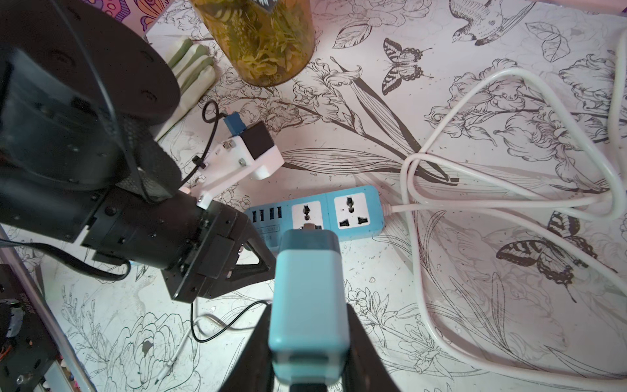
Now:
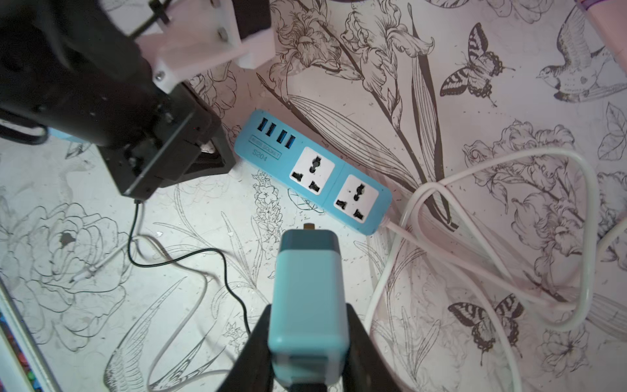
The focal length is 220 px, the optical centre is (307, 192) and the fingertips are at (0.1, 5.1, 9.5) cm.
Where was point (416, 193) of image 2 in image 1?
[402, 170]
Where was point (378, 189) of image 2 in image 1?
[362, 191]
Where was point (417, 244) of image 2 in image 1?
[430, 209]
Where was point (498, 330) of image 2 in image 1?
[570, 251]
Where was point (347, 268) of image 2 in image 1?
[377, 263]
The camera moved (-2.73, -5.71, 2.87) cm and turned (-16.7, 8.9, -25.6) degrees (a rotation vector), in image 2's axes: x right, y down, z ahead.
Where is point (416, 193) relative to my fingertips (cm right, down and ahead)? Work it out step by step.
In image 1: (402, 170)
Lens distortion: small
Corrected for the turn = (402, 170) rotated by (16.7, -8.9, 25.6) degrees = (382, 144)
Disparity in y = 144 - 193 = -49 px
Pixels from centre = 144 - 192 = -48 px
Depth = (focal length · move down - pixels from centre · move ahead) / disparity = (220 · (-5.71) - (-48) · 2.87) / (-49) = (-1256.2 - (-137.76)) / (-49) = -1118.44 / (-49) = 22.8 cm
Right of the camera = (x - centre x) · depth / focal length = (416 - 307) · 22.8 / 220 = 11.3 cm
Down from the camera = (y - centre y) · depth / focal length = (193 - 192) · 22.8 / 220 = 0.1 cm
From the fingertips = (right, down, depth) - fingertips = (11.3, 0.1, 22.8) - (0.1, 5.1, 9.5) = (11.2, -5.0, 13.3) cm
Would closing now pinch that exact spot? no
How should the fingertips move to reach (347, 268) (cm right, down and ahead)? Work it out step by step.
In image 1: (377, 263)
Lens distortion: small
Corrected for the turn = (377, 263) rotated by (16.7, -8.9, 25.6) degrees = (318, 211)
Disparity in y = 211 - 268 = -57 px
Pixels from centre = 211 - 192 = 19 px
Depth = (focal length · move down - pixels from centre · move ahead) / disparity = (220 · (-5.71) - 19 · 2.87) / (-57) = (-1256.2 - 54.53) / (-57) = -1310.73 / (-57) = 23.0 cm
Right of the camera ≈ 4.2 cm
Down from the camera ≈ 7.4 cm
From the fingertips = (right, down, depth) - fingertips = (4.2, 7.4, 23.0) - (0.1, 5.1, 9.5) = (4.1, 2.3, 13.5) cm
Would closing now pinch that exact spot? no
